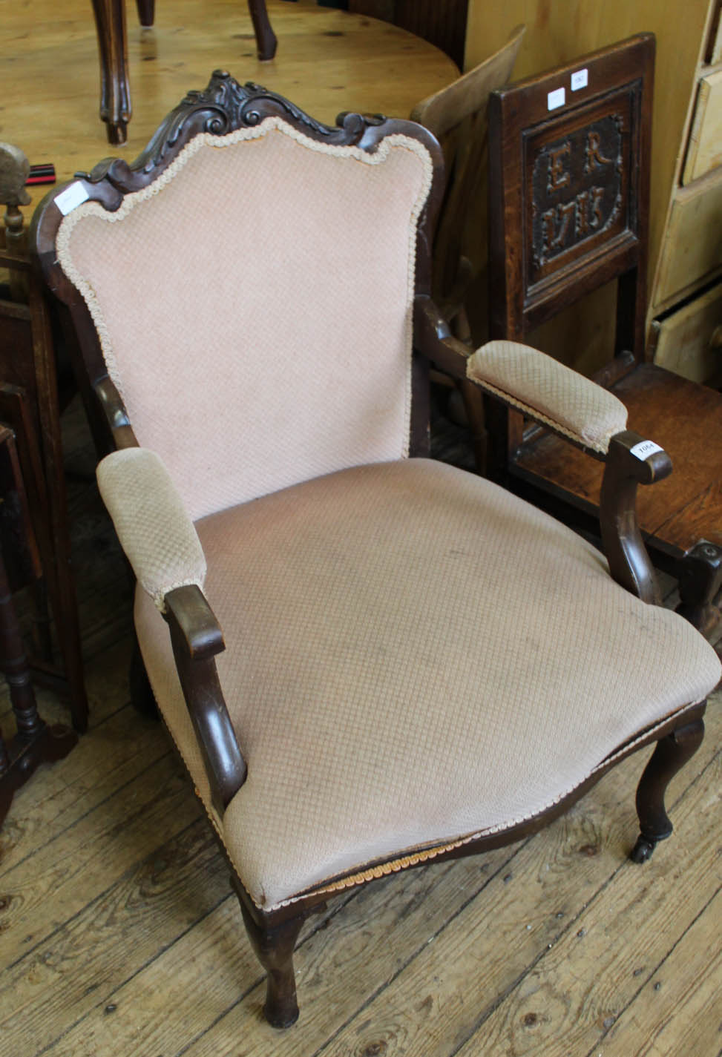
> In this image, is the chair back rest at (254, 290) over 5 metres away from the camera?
nope
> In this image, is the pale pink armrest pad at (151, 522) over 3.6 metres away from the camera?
nope
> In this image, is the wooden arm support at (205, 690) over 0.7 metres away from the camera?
yep
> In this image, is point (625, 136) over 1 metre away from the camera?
yep
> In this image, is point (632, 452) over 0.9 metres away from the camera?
yep
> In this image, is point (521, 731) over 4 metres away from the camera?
nope
